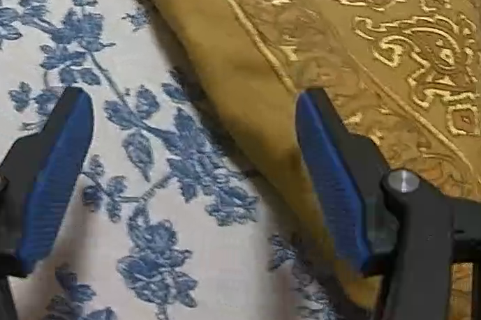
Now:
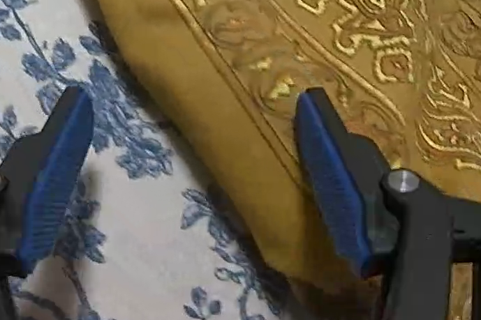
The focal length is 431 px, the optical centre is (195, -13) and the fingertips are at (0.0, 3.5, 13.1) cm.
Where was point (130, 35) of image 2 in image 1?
[223, 87]
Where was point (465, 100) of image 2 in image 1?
out of view
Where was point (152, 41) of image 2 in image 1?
[247, 95]
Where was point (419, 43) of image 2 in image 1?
[480, 97]
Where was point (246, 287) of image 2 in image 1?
out of view
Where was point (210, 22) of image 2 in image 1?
[302, 78]
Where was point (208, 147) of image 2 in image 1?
[290, 191]
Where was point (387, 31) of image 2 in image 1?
[456, 87]
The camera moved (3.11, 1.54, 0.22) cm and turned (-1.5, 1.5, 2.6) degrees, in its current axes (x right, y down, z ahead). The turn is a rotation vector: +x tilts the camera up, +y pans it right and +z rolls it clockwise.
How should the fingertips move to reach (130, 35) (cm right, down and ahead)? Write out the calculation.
In image 1: (223, 87)
Lens distortion: small
Without the rotation = (223, 87) rotated by (1.5, -1.5, -2.6) degrees = (216, 74)
Parallax in x = 216 − 130 = 86 px
Pixels from centre = 216 − 195 = 21 px
Depth = (focal length × move right − pixels from centre × move ahead) ÷ parallax = (431 × 3.11 − 21 × 0.22) ÷ 86 = (1340.41 − 4.62) ÷ 86 = 1335.79 ÷ 86 = 15.5 cm
Right of the camera = (x − centre x) × depth ÷ focal length = (130 − 195) × 15.5 ÷ 431 = -2.3 cm
Down from the camera = (y − centre y) × depth ÷ focal length = (35 − (-13)) × 15.5 ÷ 431 = 1.7 cm
From the fingertips = (right, down, depth) − fingertips = (-2.3, 1.7, 15.5) − (0.0, 3.5, 13.1) = (-2.3, -1.8, 2.4) cm
Between the fingers? no
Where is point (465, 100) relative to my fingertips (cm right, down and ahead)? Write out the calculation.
In image 1: out of view, so can't triangulate
Depth ≈ 15.7 cm
Right of the camera ≈ 11.9 cm
Down from the camera ≈ 4.9 cm
From the fingertips = (right, down, depth) − fingertips = (11.9, 4.9, 15.7) − (0.0, 3.5, 13.1) = (11.9, 1.4, 2.6) cm
Between the fingers? no
